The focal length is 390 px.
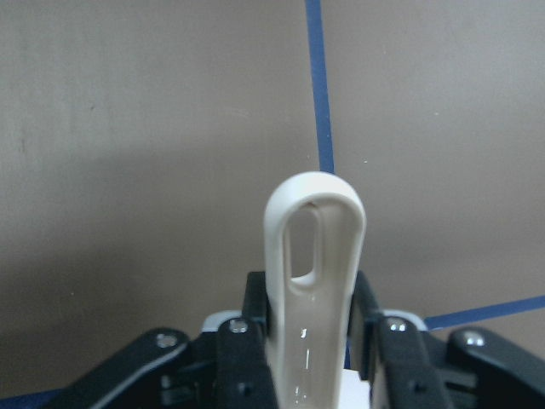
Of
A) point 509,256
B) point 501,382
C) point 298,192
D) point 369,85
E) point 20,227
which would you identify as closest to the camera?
point 501,382

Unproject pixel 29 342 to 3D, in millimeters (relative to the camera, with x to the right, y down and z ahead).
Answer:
(-142, 80, 226)

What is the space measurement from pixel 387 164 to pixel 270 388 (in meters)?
0.206

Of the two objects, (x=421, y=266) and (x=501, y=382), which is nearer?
(x=501, y=382)

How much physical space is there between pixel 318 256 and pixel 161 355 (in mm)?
70

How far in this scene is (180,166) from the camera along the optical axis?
0.787 ft

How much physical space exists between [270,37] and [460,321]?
0.233 meters

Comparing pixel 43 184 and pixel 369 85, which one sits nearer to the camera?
pixel 43 184

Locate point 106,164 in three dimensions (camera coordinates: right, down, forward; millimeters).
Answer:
(-100, -23, 232)

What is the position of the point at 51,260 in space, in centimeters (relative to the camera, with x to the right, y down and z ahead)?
(-13.0, 3.3, 22.8)

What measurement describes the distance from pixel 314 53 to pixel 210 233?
5.22 inches

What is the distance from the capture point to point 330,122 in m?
0.256

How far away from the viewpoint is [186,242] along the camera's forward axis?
24.1 centimetres

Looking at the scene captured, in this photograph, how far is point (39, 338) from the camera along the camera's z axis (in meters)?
0.227

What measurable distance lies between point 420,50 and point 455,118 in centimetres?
5.2

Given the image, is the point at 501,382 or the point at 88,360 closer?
the point at 501,382

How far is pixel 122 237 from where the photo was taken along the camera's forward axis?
23.4 cm

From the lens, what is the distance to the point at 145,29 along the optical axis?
23.4cm

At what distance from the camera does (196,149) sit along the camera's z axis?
0.791 feet

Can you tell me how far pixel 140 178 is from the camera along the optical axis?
9.27 inches

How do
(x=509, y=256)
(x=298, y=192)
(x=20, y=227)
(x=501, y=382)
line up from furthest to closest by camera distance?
(x=509, y=256) > (x=20, y=227) > (x=298, y=192) > (x=501, y=382)

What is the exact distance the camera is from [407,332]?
10.3 centimetres

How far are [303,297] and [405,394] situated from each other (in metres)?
0.074
